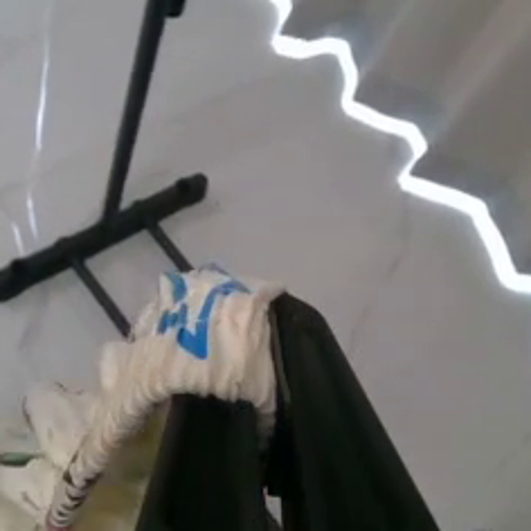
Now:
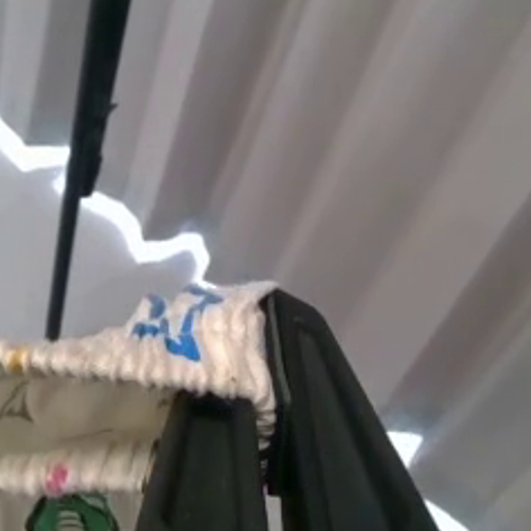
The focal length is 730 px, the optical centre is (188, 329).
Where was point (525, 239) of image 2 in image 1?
out of view
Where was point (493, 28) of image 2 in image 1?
out of view
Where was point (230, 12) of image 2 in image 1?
out of view
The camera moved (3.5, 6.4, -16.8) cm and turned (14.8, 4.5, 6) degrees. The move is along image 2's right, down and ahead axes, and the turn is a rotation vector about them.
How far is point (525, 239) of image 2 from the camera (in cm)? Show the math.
Match in image 1: out of view, so can't triangulate
Estimated depth ~ 98.2 cm
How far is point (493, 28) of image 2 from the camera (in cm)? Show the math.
Match in image 1: out of view, so can't triangulate
Estimated depth ~ 90.0 cm
